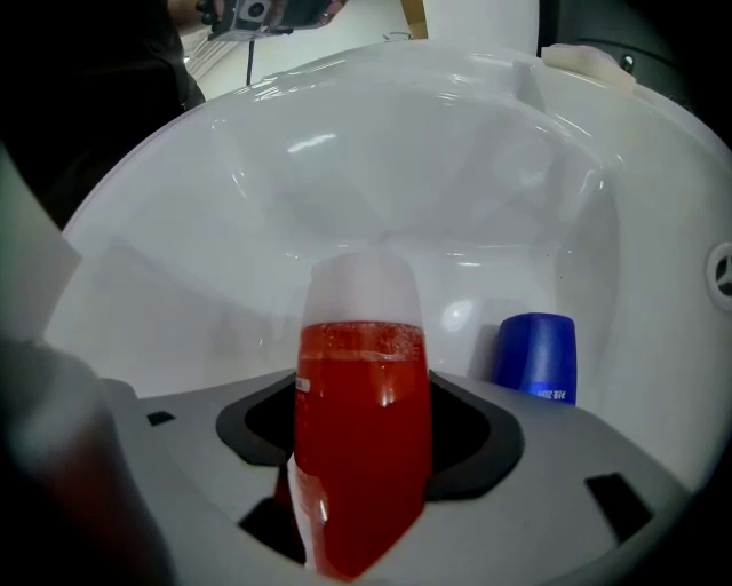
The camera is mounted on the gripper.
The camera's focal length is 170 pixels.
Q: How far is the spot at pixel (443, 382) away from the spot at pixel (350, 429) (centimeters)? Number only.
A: 5.2
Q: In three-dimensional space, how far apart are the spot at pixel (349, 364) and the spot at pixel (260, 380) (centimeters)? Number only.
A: 5.4
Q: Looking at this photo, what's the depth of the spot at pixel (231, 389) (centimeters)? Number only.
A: 6.3
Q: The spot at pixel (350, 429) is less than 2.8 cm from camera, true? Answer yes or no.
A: No
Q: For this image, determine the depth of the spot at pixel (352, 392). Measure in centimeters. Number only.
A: 6.0
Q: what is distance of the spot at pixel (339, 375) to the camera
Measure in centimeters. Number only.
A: 6.4
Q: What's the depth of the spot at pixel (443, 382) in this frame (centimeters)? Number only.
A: 8.0
